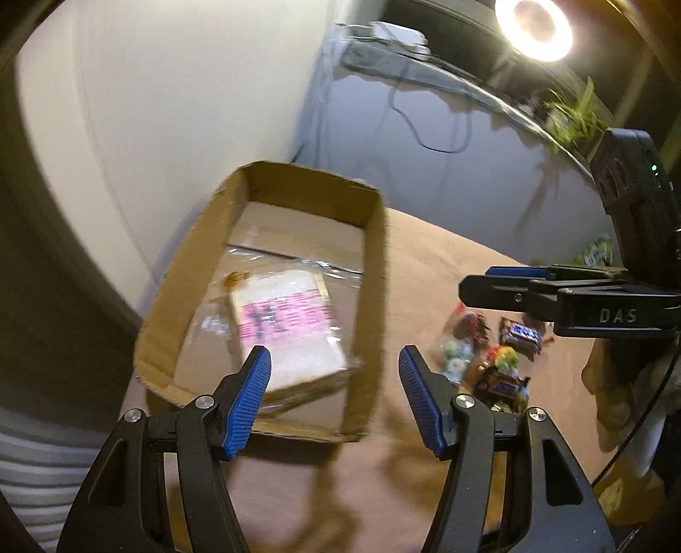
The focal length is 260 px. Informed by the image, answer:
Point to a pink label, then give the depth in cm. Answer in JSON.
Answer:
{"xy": [289, 327], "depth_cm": 19.7}

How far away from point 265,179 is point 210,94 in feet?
0.425

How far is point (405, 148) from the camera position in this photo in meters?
0.648

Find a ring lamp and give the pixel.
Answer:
[538,25]

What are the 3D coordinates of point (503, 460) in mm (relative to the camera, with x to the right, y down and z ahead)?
(187, 195, 194)

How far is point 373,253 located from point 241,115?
241mm

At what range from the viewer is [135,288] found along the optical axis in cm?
17.0

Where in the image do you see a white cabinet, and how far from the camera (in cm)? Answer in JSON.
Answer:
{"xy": [170, 106], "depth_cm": 13.8}

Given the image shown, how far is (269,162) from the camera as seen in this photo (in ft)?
0.898

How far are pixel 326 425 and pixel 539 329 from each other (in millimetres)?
316

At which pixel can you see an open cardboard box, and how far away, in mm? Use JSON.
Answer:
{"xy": [375, 272], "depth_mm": 247}

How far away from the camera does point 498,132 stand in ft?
1.701

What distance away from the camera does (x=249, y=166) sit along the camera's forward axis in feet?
0.885

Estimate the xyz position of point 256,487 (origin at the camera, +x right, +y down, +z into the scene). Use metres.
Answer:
(-0.063, 0.164, 0.156)

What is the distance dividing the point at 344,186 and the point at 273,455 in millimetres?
284

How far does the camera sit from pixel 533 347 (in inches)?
10.62

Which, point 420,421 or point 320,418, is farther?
point 320,418

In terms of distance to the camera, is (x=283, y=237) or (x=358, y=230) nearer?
(x=283, y=237)

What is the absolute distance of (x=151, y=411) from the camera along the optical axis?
166mm

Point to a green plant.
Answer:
(574,111)

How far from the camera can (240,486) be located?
153 millimetres

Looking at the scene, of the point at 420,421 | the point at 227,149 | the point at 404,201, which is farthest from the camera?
the point at 404,201
